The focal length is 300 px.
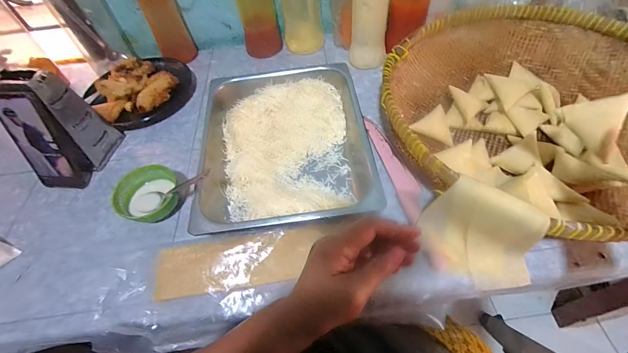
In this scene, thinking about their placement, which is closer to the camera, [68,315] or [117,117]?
[68,315]

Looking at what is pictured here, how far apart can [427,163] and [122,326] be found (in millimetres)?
437

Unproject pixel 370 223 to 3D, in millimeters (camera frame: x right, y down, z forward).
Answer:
(46, 38, 245)

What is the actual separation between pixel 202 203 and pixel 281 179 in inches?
5.14

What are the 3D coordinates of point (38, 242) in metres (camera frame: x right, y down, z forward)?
(-0.421, 0.101, 0.461)

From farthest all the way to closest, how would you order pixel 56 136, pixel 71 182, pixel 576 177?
pixel 71 182 → pixel 56 136 → pixel 576 177

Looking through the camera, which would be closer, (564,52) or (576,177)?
(576,177)

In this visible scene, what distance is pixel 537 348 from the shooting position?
905mm

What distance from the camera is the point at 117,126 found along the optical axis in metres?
0.556

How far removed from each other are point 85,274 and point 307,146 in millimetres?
372

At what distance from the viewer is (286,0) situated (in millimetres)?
617

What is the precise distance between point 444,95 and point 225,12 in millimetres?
518

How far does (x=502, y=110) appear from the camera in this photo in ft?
1.647

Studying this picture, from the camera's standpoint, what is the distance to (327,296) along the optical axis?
23.2 centimetres

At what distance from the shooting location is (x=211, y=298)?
38.4cm

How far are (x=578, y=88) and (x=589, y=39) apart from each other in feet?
0.277

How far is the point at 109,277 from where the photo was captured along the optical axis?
1.341 feet

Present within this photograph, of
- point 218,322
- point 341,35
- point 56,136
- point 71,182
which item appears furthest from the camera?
point 341,35

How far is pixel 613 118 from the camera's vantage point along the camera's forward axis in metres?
0.319

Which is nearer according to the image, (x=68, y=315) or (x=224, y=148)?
(x=68, y=315)

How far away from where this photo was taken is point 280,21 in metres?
0.693

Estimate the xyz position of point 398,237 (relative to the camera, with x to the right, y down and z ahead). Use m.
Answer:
(0.072, 0.052, 0.255)

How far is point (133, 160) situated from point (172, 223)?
0.581ft
